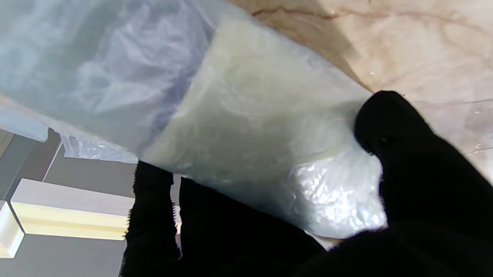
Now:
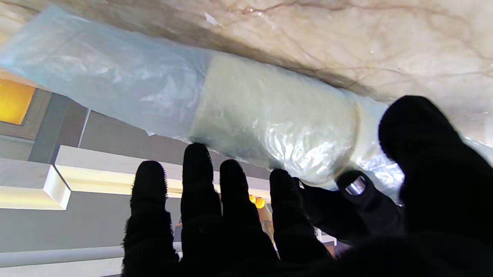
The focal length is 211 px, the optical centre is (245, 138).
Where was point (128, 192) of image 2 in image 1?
[96, 235]
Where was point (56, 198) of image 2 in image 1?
[4, 243]
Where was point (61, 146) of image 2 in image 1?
[22, 180]
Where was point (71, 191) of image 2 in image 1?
[25, 234]
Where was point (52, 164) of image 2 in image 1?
[7, 200]
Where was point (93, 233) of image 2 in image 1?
out of view
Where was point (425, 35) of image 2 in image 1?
[436, 52]
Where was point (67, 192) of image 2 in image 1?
[19, 235]
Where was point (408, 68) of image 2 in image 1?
[415, 94]
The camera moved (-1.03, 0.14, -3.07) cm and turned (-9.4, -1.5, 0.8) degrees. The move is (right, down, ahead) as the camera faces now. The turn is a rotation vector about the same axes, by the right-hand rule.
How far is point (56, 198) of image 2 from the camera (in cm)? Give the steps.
In image 1: (4, 243)
Lens distortion: too large to triangulate
Depth by eye ≈ 32.5 cm
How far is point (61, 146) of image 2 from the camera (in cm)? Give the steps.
In image 1: (22, 180)
Lens distortion: too large to triangulate
Depth by eye ≈ 34.0 cm
